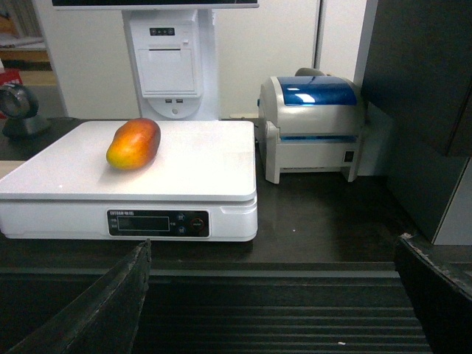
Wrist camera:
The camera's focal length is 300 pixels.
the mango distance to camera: 15.9 in
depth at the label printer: 20.0 in
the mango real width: 2.4 in
